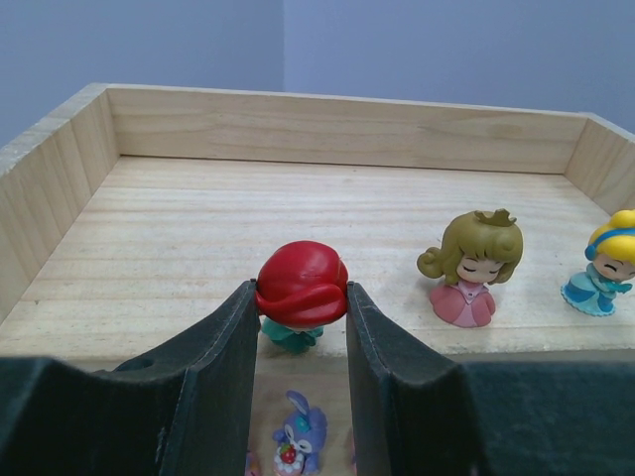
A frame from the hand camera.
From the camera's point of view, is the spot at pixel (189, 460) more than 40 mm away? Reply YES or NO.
YES
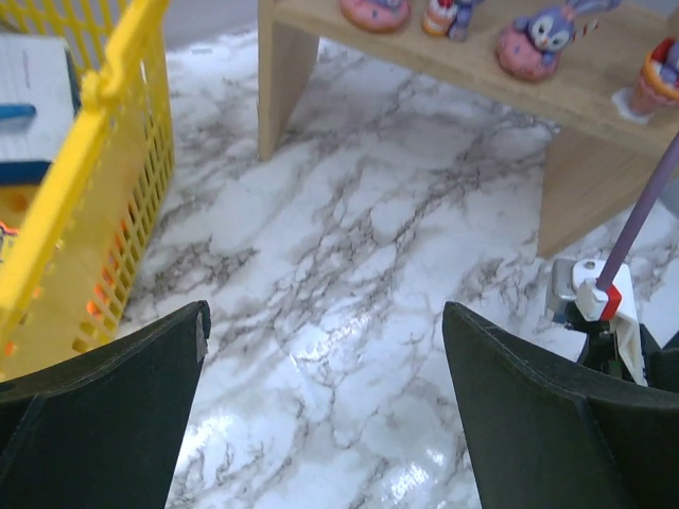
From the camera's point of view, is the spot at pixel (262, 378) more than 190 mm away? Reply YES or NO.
YES
